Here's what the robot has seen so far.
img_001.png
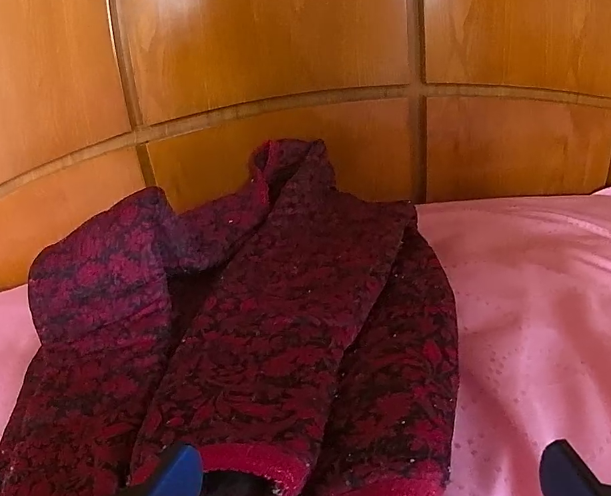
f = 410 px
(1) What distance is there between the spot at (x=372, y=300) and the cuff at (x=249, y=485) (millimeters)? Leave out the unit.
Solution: 159
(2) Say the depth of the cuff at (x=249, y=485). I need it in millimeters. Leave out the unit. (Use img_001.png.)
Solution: 158
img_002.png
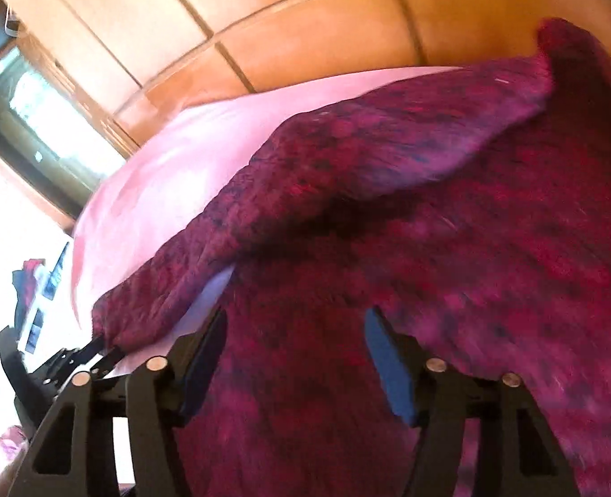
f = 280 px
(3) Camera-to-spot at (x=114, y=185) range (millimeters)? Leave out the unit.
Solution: 574
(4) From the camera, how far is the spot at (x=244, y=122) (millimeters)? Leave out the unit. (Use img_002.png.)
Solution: 418
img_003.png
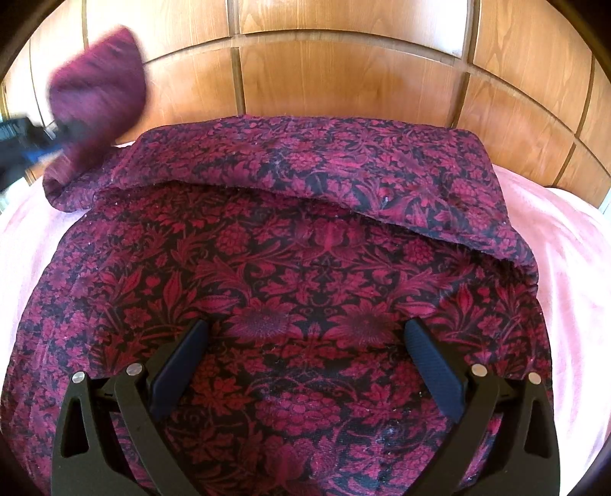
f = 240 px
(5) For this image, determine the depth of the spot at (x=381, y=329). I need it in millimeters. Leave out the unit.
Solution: 121
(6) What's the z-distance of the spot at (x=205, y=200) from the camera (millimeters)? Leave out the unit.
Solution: 181
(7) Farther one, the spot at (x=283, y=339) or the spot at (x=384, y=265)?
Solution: spot at (x=384, y=265)
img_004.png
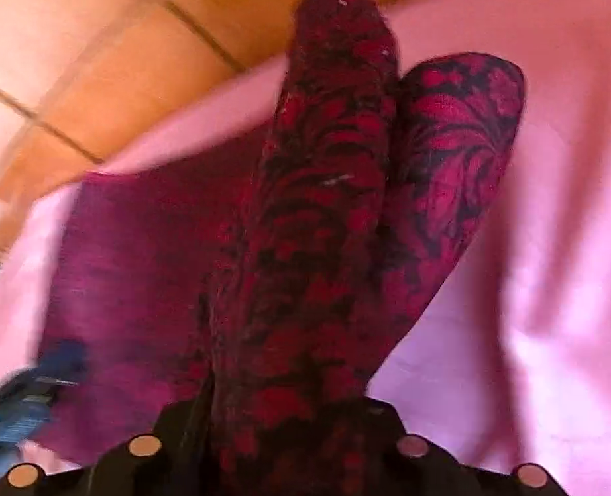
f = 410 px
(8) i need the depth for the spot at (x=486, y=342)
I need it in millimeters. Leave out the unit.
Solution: 171
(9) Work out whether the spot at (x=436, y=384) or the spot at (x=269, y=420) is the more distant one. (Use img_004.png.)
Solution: spot at (x=436, y=384)
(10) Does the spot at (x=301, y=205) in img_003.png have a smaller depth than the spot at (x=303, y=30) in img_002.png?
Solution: Yes
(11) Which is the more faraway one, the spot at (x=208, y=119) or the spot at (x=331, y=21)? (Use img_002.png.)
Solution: spot at (x=208, y=119)
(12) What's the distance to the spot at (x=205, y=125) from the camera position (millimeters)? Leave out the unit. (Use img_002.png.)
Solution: 492
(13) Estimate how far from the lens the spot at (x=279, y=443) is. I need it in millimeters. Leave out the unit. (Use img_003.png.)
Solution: 86
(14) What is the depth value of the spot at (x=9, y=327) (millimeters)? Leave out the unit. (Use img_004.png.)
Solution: 609
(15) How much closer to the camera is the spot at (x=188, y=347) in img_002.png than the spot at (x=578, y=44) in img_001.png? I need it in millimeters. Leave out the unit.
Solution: 449
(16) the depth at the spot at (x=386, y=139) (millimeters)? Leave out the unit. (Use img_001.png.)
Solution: 632
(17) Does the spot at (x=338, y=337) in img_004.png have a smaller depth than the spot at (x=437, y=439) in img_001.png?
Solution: Yes
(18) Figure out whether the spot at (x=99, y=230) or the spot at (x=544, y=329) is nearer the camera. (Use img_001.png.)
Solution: spot at (x=544, y=329)
